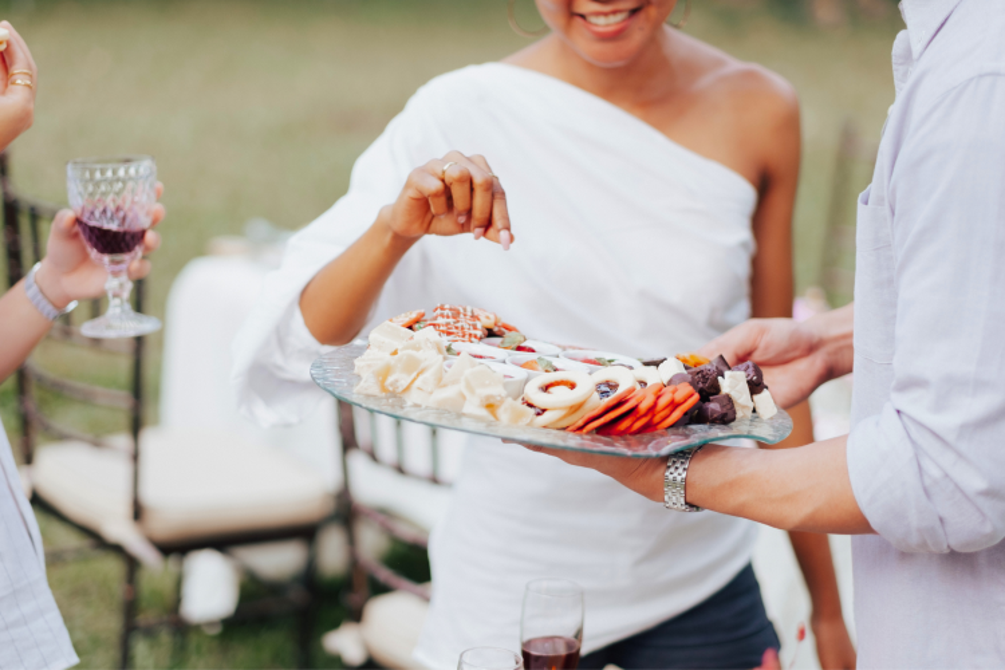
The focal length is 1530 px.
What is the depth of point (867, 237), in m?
1.230
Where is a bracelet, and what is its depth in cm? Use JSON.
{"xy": [678, 481], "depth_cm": 126.2}
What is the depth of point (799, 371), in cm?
150.2
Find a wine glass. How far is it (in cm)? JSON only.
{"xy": [114, 231], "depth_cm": 153.2}
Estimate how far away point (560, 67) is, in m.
1.660
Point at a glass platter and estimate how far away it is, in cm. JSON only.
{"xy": [637, 448], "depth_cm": 116.4}
